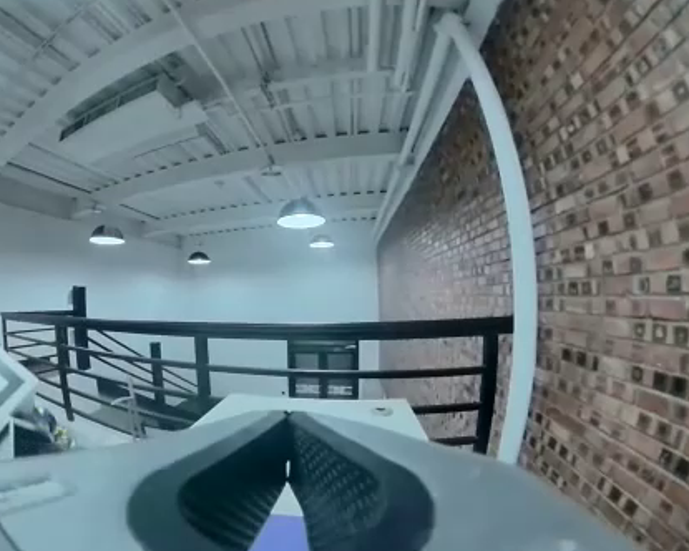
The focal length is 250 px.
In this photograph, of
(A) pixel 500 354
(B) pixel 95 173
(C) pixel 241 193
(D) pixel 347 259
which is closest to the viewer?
(A) pixel 500 354

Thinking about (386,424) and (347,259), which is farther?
(347,259)

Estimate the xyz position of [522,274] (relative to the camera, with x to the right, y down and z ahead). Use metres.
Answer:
(0.699, -0.009, 0.928)

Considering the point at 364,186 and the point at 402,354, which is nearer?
the point at 402,354

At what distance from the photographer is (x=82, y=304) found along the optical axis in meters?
2.286

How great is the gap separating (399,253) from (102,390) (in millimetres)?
4965

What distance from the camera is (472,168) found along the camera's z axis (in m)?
1.544

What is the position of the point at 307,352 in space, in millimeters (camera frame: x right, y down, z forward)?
(-968, 2149, 6736)

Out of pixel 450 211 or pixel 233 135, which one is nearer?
pixel 450 211

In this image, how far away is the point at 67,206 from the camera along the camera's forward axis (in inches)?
106.87

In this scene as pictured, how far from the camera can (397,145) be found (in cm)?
287.5

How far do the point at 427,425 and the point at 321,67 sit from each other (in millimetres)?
3453

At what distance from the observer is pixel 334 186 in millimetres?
4471

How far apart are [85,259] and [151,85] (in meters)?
3.970

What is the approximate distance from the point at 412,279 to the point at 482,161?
1.960 metres

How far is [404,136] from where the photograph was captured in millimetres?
2884

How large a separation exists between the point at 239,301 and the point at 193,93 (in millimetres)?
4826

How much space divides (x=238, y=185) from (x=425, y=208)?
9.975 feet

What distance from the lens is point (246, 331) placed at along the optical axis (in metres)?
1.098

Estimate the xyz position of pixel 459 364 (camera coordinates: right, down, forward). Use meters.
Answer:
(0.887, 0.655, 1.835)

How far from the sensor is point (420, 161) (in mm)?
2533

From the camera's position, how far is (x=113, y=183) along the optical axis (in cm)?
284.9

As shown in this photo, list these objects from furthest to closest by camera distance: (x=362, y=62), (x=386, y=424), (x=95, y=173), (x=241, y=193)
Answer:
1. (x=241, y=193)
2. (x=95, y=173)
3. (x=362, y=62)
4. (x=386, y=424)
